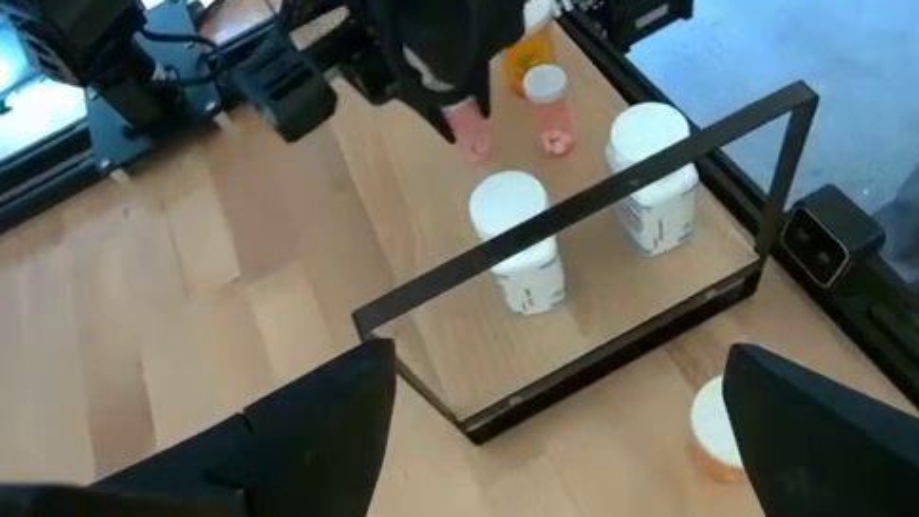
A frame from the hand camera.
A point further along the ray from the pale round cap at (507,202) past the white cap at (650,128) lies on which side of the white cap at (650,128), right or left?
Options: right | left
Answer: right
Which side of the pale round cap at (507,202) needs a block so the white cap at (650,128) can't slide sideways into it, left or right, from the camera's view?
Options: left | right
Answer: right
